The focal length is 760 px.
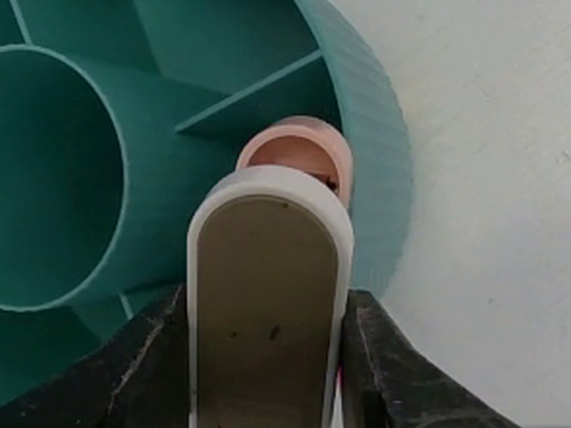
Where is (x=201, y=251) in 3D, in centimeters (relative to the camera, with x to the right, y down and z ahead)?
(-1.5, 0.7, 13.5)

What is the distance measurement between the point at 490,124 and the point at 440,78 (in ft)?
0.076

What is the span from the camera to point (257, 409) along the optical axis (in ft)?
0.473

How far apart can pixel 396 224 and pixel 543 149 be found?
0.197 feet

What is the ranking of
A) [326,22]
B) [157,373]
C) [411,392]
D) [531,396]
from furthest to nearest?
[531,396], [326,22], [157,373], [411,392]

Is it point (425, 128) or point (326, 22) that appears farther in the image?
point (425, 128)

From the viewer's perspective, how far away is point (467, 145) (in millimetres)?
254

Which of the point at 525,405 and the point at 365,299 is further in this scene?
the point at 525,405

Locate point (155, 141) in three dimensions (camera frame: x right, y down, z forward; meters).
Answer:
(-0.030, -0.017, 0.178)

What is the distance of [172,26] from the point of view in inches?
10.63

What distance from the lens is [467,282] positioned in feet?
0.835

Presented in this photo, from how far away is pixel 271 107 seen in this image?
199mm

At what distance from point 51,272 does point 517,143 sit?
151 mm

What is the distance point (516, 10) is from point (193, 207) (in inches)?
5.08

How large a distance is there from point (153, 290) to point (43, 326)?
0.069 metres

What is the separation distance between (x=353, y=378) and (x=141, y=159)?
0.077 meters

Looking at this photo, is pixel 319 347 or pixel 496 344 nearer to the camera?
pixel 319 347

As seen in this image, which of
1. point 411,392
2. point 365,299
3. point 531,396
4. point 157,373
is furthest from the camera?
point 531,396

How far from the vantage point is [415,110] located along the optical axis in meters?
0.260

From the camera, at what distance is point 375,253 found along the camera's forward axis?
0.672 ft

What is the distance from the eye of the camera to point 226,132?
204 mm

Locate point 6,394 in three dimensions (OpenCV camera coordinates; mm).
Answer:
(-81, 52, 220)

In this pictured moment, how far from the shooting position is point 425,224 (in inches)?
10.22
